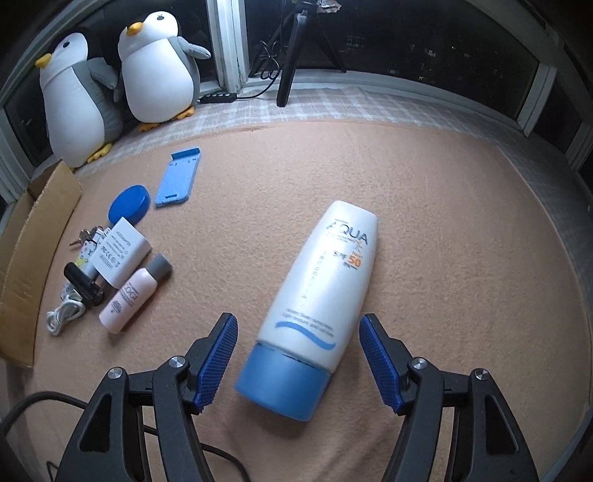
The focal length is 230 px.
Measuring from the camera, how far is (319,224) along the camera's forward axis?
147 mm

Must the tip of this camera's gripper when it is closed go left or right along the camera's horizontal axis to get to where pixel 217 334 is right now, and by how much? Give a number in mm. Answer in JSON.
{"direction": "left", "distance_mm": 36}

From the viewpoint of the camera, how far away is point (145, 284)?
0.13m

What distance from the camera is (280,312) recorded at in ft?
0.36

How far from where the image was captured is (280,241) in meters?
0.17

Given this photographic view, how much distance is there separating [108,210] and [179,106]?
198 millimetres

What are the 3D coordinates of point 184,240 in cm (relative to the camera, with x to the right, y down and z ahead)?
(-9.1, -1.4, 16.7)

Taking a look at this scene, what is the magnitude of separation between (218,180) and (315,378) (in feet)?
0.61

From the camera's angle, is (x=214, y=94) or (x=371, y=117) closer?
(x=371, y=117)

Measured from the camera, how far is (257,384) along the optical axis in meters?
0.09

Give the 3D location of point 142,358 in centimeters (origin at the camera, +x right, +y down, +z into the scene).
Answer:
(-10.8, 7.0, 12.0)

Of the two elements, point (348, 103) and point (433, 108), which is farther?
point (433, 108)

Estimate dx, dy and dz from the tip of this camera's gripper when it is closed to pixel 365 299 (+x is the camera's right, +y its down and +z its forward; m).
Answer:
(0.043, -0.009, 0.015)

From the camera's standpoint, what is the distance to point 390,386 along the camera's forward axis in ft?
0.23

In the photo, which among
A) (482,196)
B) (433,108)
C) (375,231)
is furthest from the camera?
(433,108)

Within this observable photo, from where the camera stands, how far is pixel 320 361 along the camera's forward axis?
99 millimetres

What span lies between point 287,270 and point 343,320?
0.06 meters

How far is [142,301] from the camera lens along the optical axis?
132 millimetres

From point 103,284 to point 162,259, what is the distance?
2.37 inches

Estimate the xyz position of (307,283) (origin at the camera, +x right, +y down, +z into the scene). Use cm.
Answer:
(0.5, 1.4, 11.8)

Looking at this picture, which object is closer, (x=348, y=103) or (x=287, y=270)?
(x=287, y=270)

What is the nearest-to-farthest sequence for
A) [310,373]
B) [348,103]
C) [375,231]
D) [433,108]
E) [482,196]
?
[310,373]
[375,231]
[482,196]
[348,103]
[433,108]

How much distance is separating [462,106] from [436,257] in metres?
0.53

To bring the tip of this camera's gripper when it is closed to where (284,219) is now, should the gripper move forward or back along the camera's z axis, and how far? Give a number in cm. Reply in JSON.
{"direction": "forward", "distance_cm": 4.6}

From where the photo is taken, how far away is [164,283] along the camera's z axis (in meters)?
0.15

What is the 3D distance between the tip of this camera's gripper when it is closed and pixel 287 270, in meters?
0.04

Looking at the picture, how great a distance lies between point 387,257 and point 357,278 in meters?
0.05
